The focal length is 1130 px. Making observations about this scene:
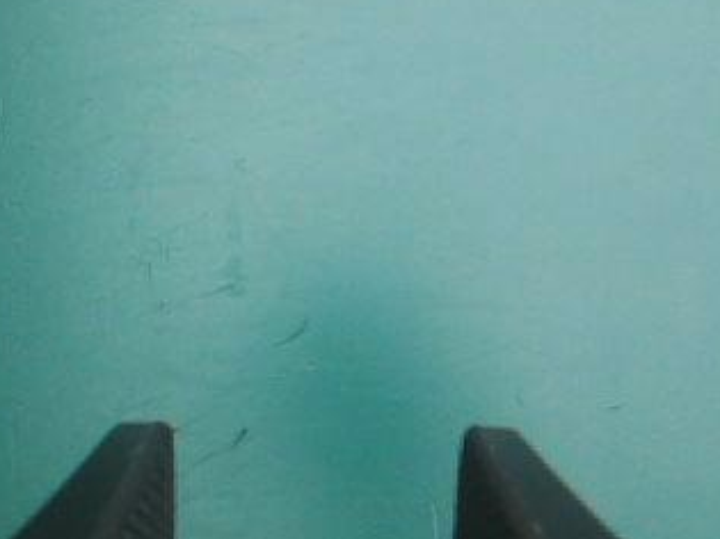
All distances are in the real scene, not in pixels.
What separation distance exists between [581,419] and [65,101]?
169mm

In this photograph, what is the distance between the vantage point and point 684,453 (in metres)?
0.315

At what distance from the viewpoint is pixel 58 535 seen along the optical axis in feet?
0.305

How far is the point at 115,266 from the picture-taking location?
1.032 feet

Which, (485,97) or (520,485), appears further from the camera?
(485,97)

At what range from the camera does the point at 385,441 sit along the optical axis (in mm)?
314

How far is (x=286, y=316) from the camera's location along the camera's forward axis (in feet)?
1.033

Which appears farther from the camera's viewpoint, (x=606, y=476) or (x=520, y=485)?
(x=606, y=476)

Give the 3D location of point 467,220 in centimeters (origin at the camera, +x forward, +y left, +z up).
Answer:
(31.6, -3.0, 1.4)

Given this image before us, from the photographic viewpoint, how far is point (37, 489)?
312 millimetres

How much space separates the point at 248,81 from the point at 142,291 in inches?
2.62

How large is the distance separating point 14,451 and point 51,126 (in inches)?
3.59

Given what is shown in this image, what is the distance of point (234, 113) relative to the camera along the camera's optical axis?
12.45 inches

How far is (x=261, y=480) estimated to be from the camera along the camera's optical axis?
314 millimetres

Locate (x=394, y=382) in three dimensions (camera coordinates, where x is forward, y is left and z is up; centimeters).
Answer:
(31.5, -0.9, -3.1)

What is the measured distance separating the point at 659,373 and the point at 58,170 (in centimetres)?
17.6

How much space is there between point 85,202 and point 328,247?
0.229 feet

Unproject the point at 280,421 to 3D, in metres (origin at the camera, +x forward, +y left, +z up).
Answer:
(0.314, 0.022, -0.042)

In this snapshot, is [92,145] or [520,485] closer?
[520,485]

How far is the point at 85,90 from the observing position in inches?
12.43
